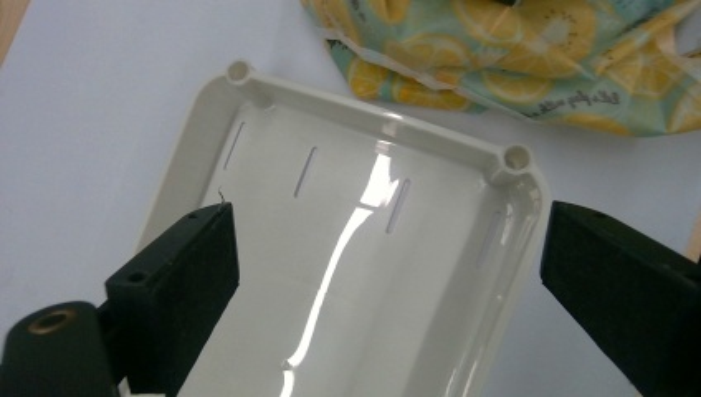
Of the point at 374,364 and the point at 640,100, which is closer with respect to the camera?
the point at 640,100

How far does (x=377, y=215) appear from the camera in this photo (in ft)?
0.723

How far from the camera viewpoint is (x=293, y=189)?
0.233 meters

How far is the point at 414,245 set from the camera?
214 millimetres

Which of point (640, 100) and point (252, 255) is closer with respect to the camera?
point (640, 100)

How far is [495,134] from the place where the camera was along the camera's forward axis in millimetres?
214

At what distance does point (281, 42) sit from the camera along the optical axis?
0.248 m

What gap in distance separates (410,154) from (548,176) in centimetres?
8.0

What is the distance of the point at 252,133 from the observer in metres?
0.243

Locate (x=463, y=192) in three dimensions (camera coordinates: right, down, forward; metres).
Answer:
(0.066, -0.004, 0.211)

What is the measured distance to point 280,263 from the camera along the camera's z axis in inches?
9.05

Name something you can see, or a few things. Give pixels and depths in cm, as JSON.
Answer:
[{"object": "tray", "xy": [372, 124], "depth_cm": 21.1}]

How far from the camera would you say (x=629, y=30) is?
17.0cm

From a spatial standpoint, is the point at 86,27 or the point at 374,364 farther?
the point at 86,27

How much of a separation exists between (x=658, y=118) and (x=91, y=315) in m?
0.216

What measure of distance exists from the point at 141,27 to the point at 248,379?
0.882 ft

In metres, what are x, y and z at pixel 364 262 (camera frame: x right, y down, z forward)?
(0.008, 0.039, 0.219)

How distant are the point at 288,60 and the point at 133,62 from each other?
126 millimetres
